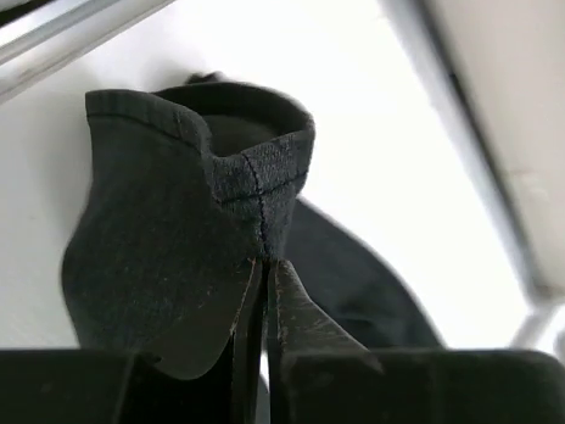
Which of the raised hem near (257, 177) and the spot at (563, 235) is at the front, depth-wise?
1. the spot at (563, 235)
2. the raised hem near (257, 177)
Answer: 2. the raised hem near (257, 177)
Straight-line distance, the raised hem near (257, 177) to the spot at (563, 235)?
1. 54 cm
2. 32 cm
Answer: 1. 54 cm
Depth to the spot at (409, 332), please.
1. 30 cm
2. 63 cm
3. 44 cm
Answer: 3. 44 cm
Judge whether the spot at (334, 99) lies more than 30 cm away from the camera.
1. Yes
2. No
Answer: 1. Yes
